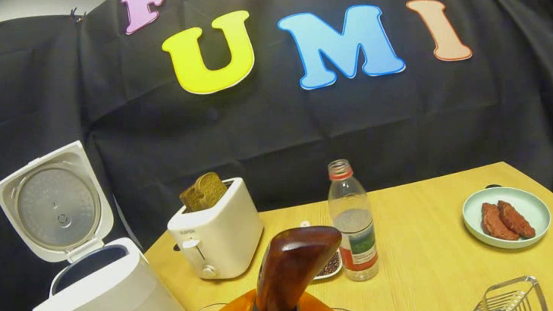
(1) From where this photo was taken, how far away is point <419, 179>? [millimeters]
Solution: Close to 794mm.
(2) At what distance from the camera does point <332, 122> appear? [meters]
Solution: Its depth is about 0.813m.
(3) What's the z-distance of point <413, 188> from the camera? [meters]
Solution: The depth is 0.623m.
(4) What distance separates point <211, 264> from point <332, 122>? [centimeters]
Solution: It comes to 62.3cm.
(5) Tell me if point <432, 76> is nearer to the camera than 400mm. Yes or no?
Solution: no
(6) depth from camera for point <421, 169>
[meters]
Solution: 0.785m from the camera.
